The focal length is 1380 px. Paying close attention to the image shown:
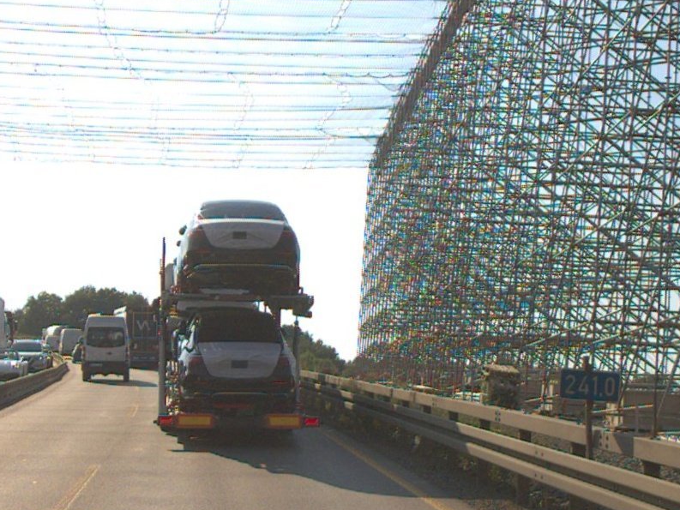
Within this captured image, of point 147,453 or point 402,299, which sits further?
point 402,299

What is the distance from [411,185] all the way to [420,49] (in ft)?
23.6

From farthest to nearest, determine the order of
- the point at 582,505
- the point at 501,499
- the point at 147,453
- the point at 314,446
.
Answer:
1. the point at 314,446
2. the point at 147,453
3. the point at 501,499
4. the point at 582,505

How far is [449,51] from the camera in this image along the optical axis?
61.0 m

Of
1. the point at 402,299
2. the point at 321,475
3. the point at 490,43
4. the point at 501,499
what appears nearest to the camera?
the point at 501,499

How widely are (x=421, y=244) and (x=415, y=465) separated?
50.1 metres

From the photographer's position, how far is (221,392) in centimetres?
2078

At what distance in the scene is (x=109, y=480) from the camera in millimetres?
15612

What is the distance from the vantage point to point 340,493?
14666mm

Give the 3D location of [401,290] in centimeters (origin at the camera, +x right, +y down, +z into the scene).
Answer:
(334, 185, 7581)

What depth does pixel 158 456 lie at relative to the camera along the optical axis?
62.7 feet

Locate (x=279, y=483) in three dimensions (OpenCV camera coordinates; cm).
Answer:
(-68, 246, 1553)

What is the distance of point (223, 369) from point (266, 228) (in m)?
2.12

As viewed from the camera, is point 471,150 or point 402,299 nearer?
point 471,150

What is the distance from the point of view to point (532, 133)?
149 ft

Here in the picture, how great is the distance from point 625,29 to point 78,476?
753 inches

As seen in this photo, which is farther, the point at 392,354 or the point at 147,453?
the point at 392,354

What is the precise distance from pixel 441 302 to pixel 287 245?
37140mm

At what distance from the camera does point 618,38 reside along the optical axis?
37047 millimetres

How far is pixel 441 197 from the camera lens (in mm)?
60762

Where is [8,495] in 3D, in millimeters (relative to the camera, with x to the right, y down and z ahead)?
(-3353, 2315, 13719)

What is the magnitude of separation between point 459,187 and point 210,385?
35956mm

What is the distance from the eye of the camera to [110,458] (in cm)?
1870
